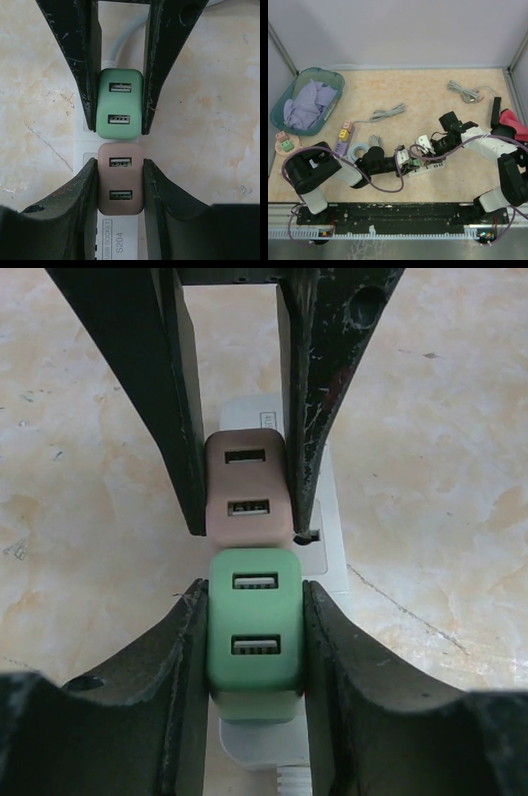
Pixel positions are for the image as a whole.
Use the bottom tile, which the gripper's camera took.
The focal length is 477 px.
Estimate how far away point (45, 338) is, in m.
0.303
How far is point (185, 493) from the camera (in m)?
0.136
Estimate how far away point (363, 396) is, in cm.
26.3
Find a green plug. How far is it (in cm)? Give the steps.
Position in the image: (254, 637)
Opposite edges: (254, 548), (254, 722)
Span in pixels = 722 - 548 = 174 px
Real span ≈ 4.8 cm
Distance from the camera = focal length × real span / span in pixels = 477 × 4.8 / 174 = 13.2 cm
